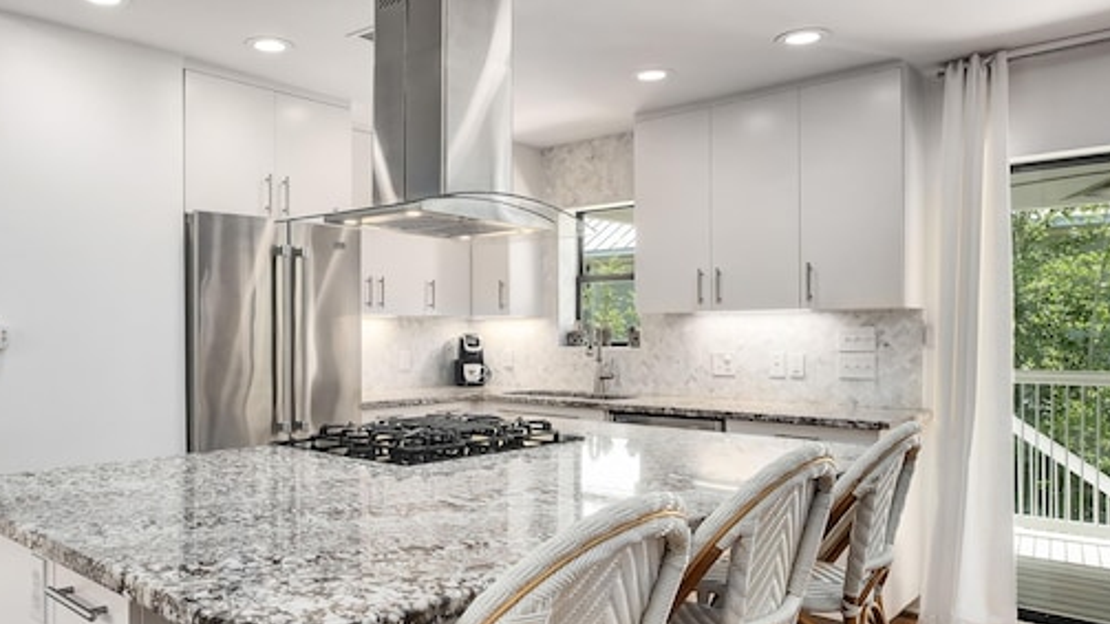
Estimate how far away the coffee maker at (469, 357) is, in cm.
527.7
